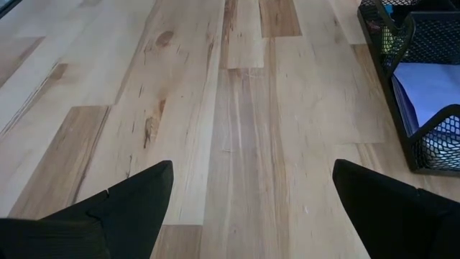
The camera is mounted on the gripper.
Question: Work out how much the end effector should move sideways and vertically to point at the organizer at column 411, row 28.
Answer: Shift it 0.113m right and 0.066m up.

Question: What's the approach-axis offset to the organizer at column 411, row 28 from the fingertips?
Answer: 0.081m in the pointing direction.

